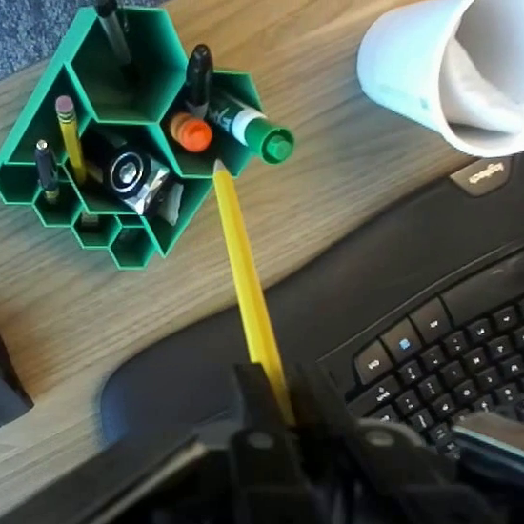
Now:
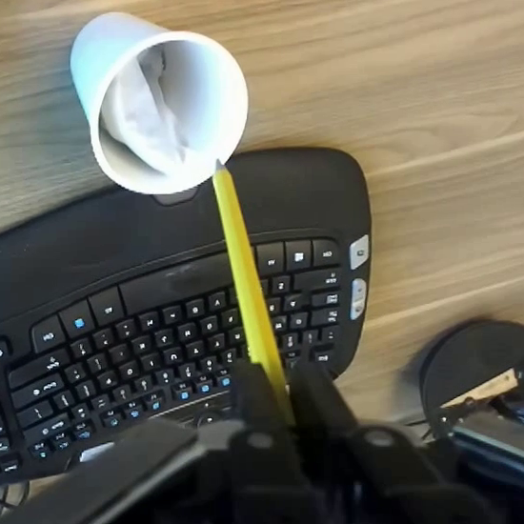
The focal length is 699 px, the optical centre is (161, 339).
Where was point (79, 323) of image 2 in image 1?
[404, 344]
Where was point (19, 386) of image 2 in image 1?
hidden
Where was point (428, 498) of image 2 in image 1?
on the gripper
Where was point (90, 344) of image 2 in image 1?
[420, 366]
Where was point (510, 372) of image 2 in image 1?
out of view
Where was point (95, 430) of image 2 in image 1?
hidden
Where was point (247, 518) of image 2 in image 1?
on the gripper
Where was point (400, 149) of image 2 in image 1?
out of view
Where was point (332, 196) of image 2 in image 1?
out of view
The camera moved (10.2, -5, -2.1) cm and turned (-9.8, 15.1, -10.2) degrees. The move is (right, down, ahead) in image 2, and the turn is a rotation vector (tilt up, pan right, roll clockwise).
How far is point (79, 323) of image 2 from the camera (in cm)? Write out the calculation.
Same point in image 1: (404, 344)
Lens distortion: small
Without the rotation = (404, 344) rotated by (9.8, -15.1, 10.2) degrees = (218, 252)
Shift in x = 218 - 79 = 139 px
Pixels from centre = 218 - 161 = 57 px
Depth = (focal length * move right - pixels from centre * move ahead) / shift = (699 * 10.2 - 57 * (-2.1)) / 139 = (7129.8 - (-119.7)) / 139 = 7249.5 / 139 = 52.2 cm
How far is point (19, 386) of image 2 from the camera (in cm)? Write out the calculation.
Same point in image 1: hidden, so can't triangulate
Estimated depth: about 53.2 cm
